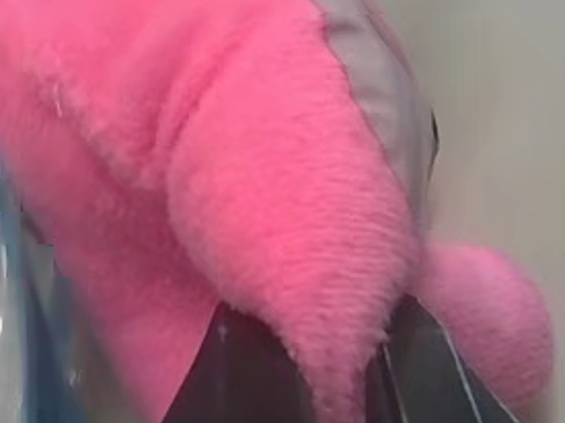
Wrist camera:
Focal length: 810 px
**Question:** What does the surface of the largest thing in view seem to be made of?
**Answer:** It seems to be made of soft, fuzzy fabric like plush fleece.

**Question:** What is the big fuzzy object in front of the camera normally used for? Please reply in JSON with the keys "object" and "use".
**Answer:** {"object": "plush toy", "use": "playing and cuddling"}

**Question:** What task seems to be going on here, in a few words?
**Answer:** Gripping a soft toy

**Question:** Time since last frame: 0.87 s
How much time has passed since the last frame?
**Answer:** It has been 0.87 s since the last frame.

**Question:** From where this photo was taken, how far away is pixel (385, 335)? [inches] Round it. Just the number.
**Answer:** 3

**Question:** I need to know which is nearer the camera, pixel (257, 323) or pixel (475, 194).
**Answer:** pixel (257, 323)

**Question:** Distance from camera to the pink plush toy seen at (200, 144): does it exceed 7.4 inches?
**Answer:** No.

